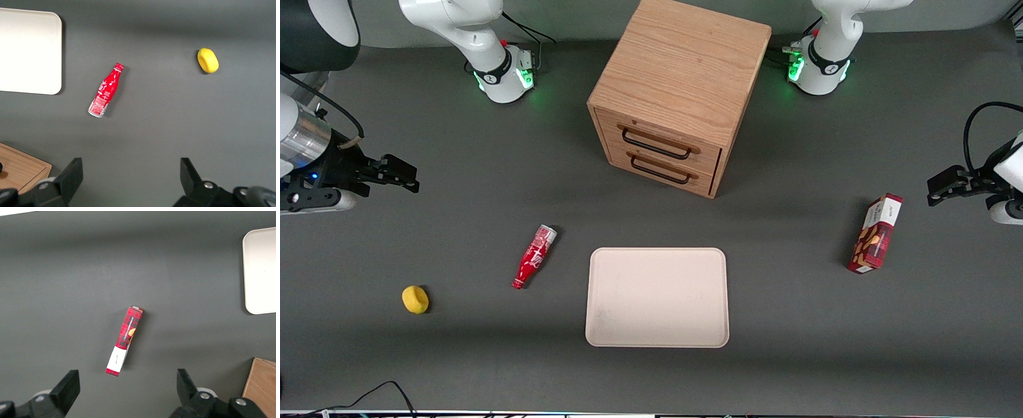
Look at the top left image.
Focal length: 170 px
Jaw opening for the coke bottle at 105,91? 53 mm.
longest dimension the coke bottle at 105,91 190 mm.
